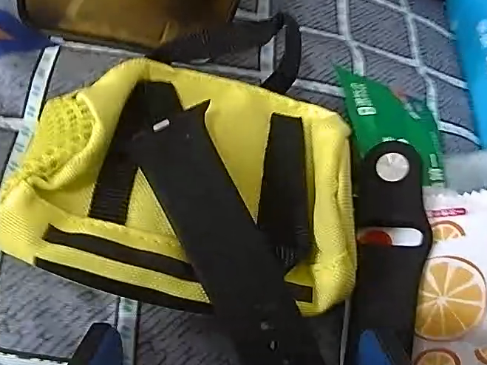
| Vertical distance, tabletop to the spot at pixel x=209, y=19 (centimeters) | 2.3 |
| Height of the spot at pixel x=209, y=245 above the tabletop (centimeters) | 1.9 |
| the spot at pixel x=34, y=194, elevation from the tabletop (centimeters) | 1.9 |
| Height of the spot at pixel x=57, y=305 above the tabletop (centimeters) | 0.0 |
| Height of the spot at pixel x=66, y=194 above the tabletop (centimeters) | 1.6 |
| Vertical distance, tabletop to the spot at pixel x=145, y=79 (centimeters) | 1.8 |
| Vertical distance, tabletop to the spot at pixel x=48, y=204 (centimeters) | 1.7 |
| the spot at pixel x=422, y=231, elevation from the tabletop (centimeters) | 3.0 |
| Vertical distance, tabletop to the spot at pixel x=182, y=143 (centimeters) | 2.1 |
